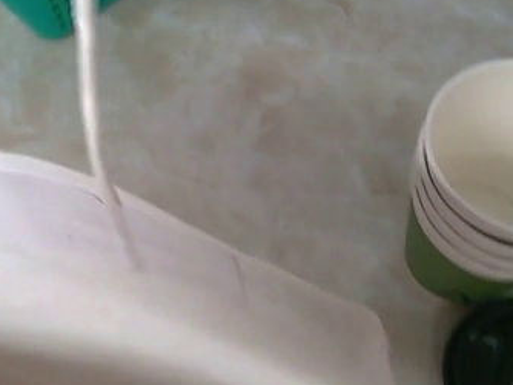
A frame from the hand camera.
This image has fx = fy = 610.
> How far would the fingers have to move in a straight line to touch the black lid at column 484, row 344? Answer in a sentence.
The Euclidean distance from the gripper fingertips to the black lid at column 484, row 344 is 0.306 metres.
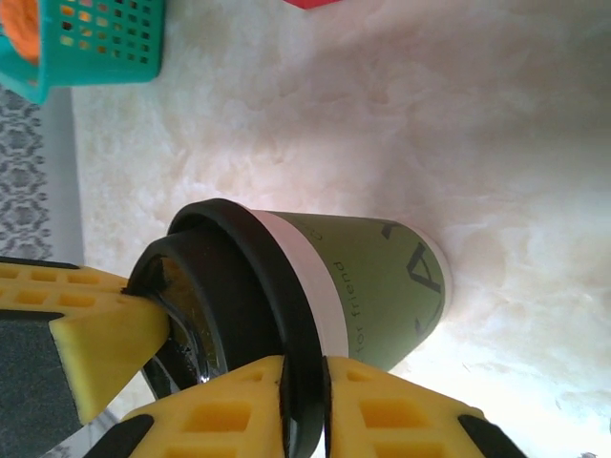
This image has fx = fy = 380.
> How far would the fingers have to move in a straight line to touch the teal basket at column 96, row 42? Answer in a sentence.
The Euclidean distance from the gripper fingertips to the teal basket at column 96, row 42 is 0.339 metres.
